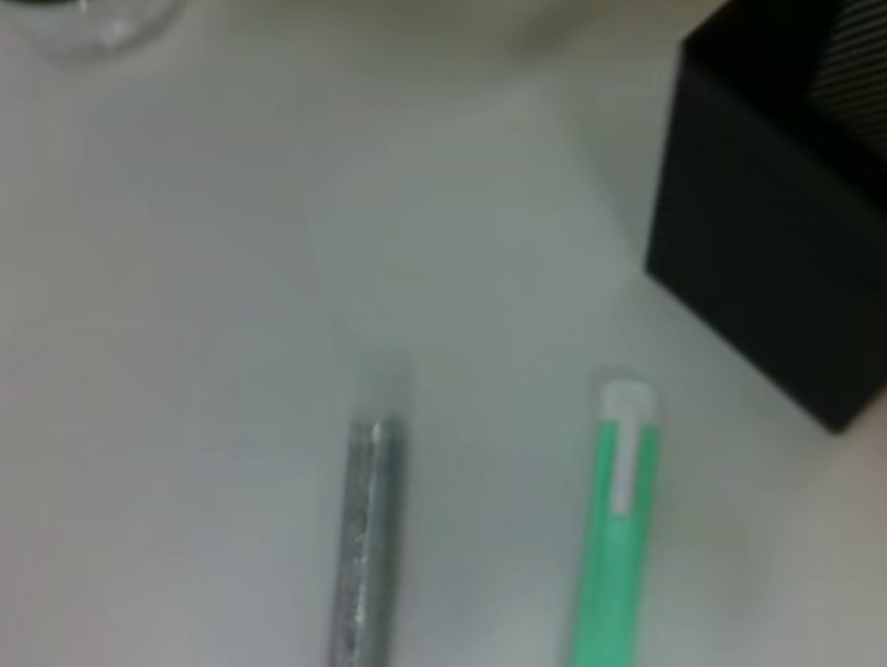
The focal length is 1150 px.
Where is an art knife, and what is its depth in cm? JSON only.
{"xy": [600, 622], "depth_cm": 29.0}
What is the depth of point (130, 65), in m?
0.343
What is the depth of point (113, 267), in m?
0.323
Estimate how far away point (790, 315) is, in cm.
27.0
